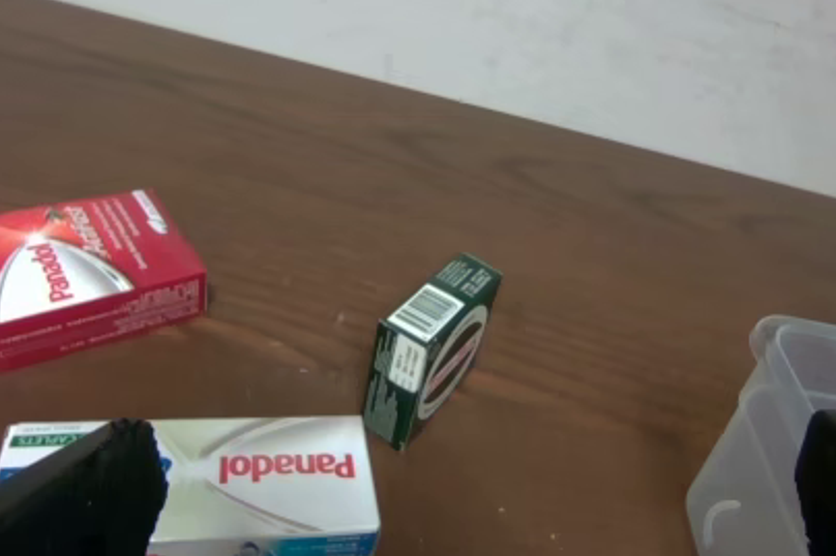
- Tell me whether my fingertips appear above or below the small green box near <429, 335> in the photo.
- below
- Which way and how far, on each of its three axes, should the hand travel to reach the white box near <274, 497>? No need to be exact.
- left by 6 cm, down by 12 cm and forward by 9 cm
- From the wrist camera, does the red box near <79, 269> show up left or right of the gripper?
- left
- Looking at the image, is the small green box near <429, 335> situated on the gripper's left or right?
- left
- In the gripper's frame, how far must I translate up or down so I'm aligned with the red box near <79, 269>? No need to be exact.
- down by 8 cm
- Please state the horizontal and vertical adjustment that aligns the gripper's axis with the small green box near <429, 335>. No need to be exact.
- left by 1 cm and down by 8 cm
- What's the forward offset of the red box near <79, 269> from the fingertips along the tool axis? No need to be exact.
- approximately 18 cm
